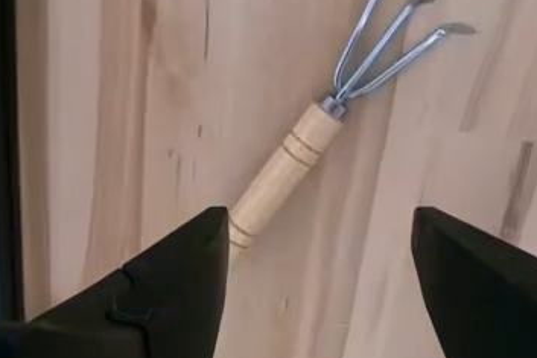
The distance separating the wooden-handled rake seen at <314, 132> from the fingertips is 11 centimeters.
